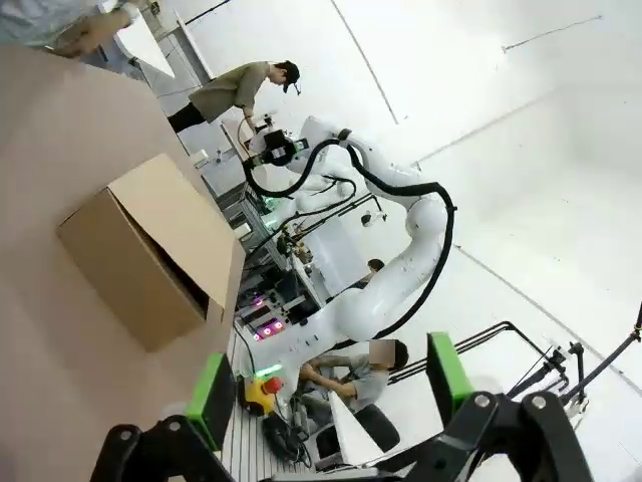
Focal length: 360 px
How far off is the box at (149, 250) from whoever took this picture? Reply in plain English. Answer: That's 0.34 meters.
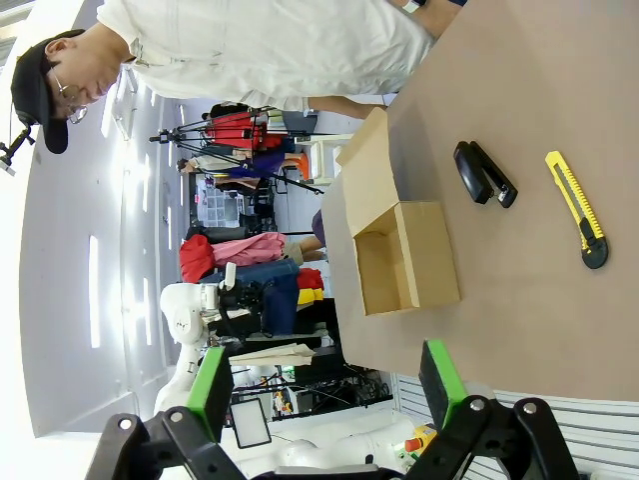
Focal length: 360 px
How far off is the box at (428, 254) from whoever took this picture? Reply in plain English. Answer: That's 0.58 meters.
